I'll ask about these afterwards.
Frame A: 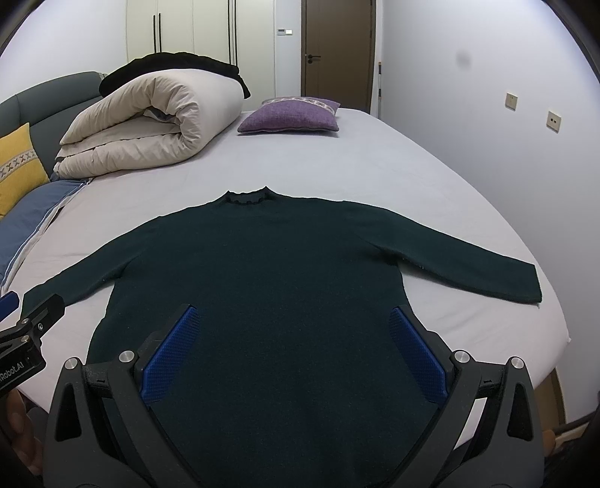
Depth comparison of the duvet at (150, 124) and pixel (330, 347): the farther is the duvet at (150, 124).
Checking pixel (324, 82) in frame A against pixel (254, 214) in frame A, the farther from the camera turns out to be pixel (324, 82) in frame A.
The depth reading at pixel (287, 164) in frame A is 64.3 centimetres.
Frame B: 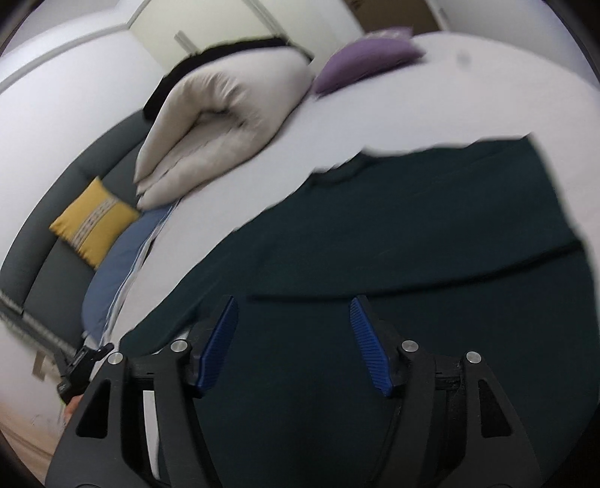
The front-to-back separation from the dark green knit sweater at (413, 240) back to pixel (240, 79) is 31.3 centimetres.
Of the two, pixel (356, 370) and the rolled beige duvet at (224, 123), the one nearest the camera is pixel (356, 370).
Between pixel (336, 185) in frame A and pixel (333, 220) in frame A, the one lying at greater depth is pixel (336, 185) in frame A.
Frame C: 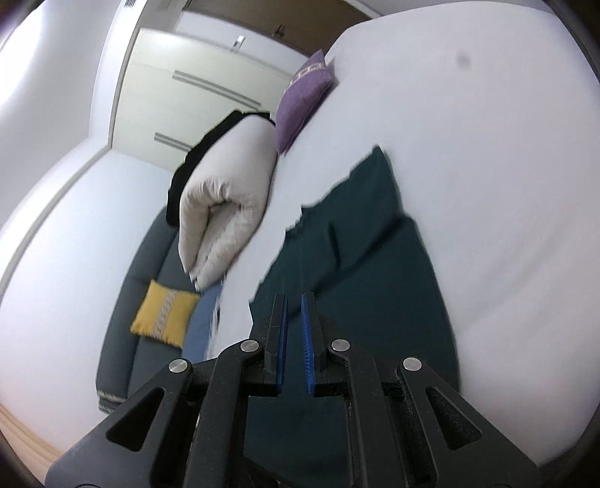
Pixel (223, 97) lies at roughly 195.9 centimetres from the camera.
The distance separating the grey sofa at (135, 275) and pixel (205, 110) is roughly 175.6 centimetres.
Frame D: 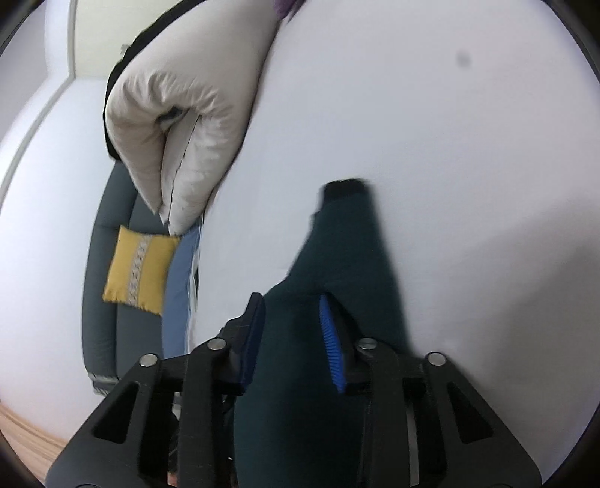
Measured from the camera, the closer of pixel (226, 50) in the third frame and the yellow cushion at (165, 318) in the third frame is the yellow cushion at (165, 318) in the third frame.
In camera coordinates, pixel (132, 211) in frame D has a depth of 116.1 centimetres.
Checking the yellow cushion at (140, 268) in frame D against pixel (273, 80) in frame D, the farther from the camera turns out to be the yellow cushion at (140, 268) in frame D.
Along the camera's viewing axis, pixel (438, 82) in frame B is 35.3 centimetres out.
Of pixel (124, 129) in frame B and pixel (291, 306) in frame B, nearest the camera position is pixel (291, 306) in frame B.
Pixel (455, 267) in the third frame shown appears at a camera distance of 19.3 centimetres.
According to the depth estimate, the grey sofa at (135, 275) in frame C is 152.8 centimetres from the camera.
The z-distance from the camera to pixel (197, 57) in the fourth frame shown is 28.9 centimetres.
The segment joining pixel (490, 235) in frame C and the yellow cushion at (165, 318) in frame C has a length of 161.3 centimetres.
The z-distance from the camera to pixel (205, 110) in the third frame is 203.5 centimetres.
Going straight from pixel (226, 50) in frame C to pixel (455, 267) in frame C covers 286.0 centimetres.
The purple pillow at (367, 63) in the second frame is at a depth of 53.1 centimetres.
